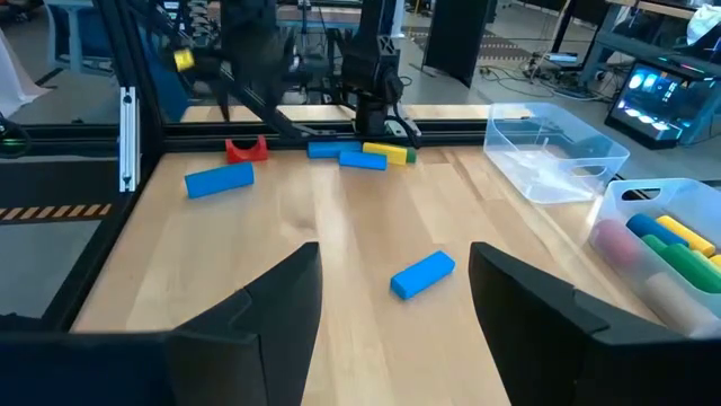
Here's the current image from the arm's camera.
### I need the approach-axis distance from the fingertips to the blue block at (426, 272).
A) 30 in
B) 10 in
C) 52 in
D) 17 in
B)

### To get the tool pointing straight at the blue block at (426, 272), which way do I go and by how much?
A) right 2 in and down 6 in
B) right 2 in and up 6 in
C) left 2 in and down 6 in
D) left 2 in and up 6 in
A)

